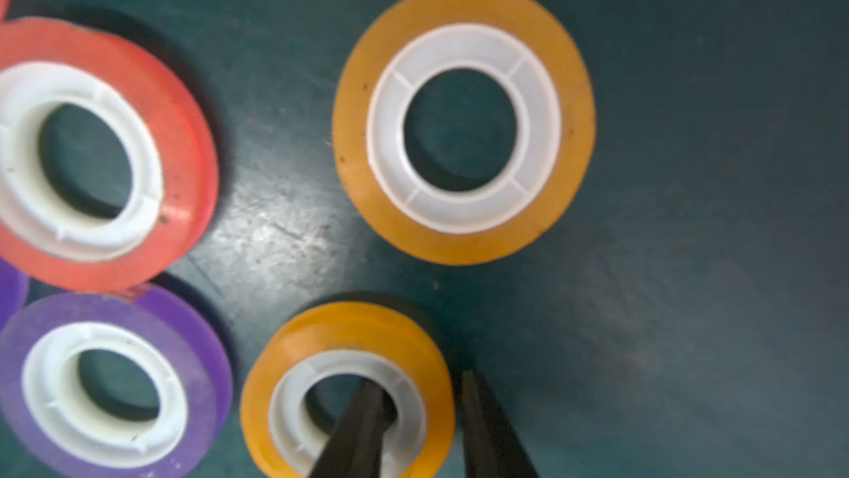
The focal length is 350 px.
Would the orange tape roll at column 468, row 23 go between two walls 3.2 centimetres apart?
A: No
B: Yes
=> A
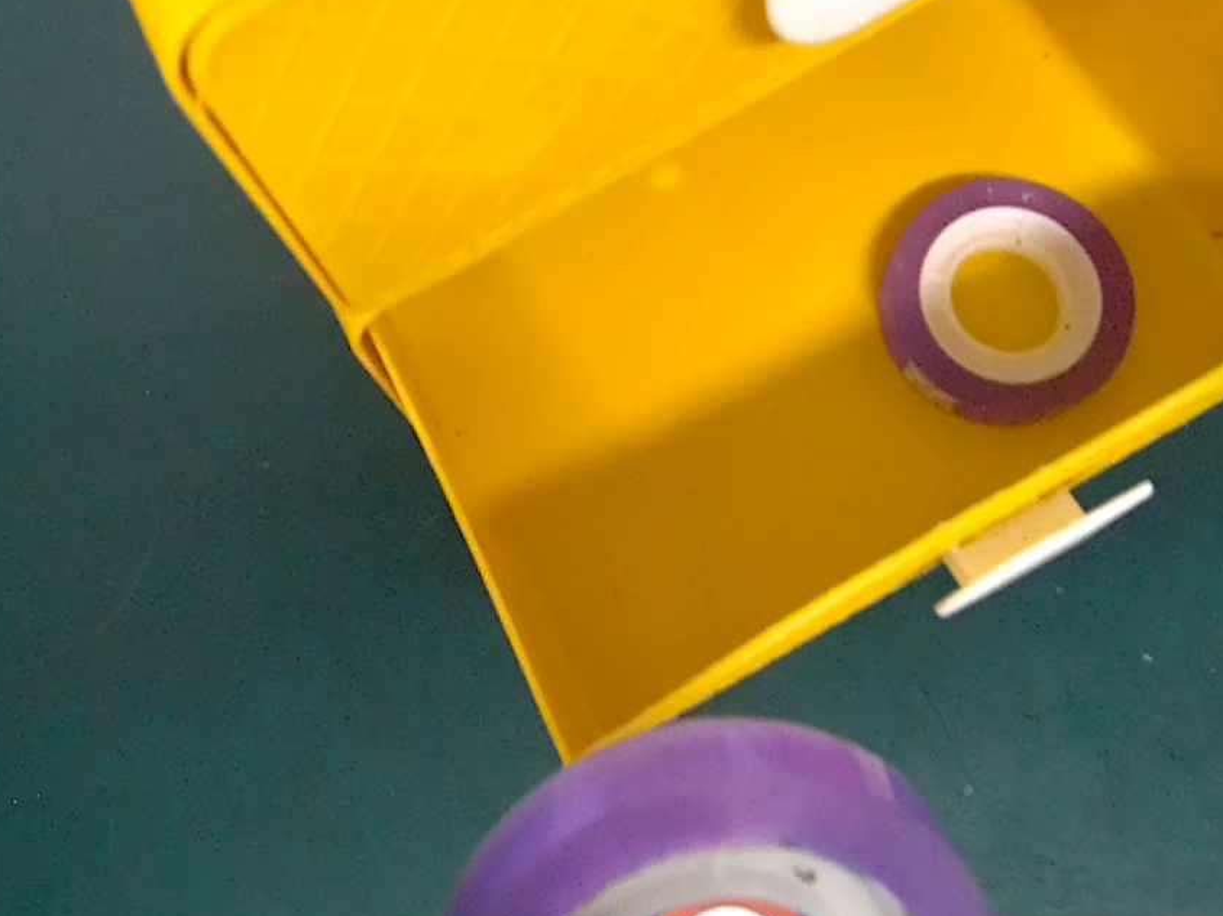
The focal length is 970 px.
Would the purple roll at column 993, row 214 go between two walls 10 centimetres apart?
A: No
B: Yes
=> B
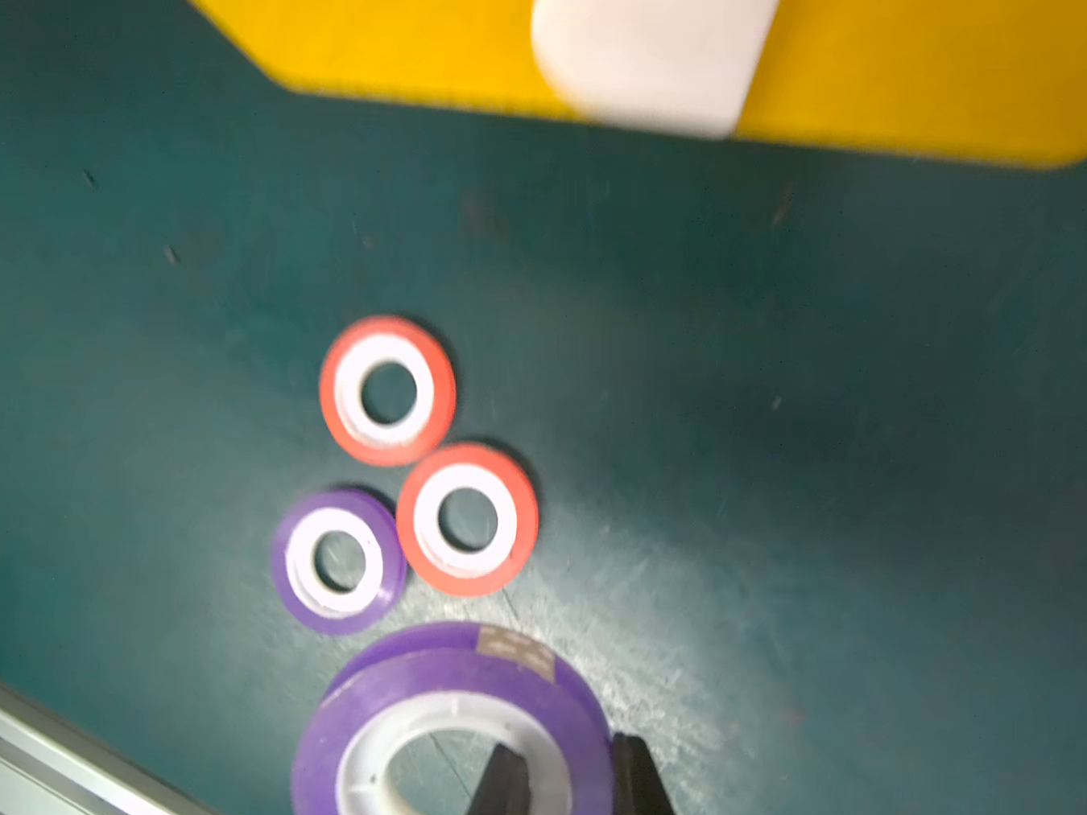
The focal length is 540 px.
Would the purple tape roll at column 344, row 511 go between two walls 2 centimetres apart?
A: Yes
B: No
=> B
